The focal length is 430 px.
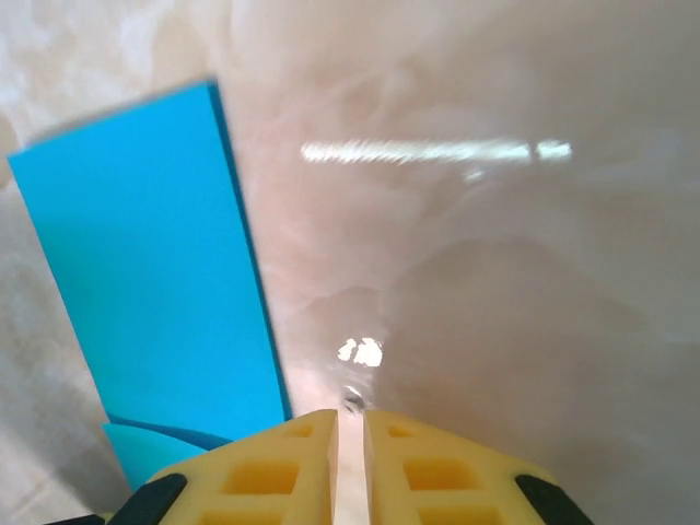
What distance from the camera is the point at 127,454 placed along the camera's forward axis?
170mm

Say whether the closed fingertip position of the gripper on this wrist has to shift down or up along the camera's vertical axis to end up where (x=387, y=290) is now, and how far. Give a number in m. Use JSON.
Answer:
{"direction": "up", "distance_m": 0.031}

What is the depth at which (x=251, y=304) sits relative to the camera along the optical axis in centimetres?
11.0

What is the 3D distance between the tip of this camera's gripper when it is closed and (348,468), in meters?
0.023

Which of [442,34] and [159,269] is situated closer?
[442,34]

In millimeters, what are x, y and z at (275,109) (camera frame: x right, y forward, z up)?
(-16, 91, 33)

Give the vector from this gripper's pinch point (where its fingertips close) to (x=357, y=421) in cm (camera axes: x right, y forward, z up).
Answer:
(0.1, 1.0, -0.2)

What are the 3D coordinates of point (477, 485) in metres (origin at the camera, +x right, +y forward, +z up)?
(0.019, 0.063, -0.032)

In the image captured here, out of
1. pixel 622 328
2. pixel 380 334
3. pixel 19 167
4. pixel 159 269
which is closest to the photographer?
pixel 622 328

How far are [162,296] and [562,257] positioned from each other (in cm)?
10.8

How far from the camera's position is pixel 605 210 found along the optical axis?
2.59 inches

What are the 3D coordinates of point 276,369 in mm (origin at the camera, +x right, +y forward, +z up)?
(-19, 112, -27)

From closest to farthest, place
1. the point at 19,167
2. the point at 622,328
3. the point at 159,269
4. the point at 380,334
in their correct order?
the point at 622,328
the point at 380,334
the point at 159,269
the point at 19,167

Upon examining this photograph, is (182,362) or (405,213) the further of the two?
(182,362)

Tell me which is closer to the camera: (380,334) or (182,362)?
(380,334)

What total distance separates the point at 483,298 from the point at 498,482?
31mm

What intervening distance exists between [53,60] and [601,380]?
16.1cm

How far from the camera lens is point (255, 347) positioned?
113 millimetres

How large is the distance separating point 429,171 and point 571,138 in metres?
0.023

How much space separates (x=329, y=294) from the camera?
97 mm

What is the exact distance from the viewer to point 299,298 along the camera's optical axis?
4.02 inches

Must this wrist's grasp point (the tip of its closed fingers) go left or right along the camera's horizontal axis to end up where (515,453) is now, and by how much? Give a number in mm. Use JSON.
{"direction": "right", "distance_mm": 32}

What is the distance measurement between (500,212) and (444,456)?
0.042 m

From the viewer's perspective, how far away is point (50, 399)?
0.645ft

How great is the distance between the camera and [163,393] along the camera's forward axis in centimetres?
14.3

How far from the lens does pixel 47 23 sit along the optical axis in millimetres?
121

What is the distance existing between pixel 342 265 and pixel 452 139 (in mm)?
35
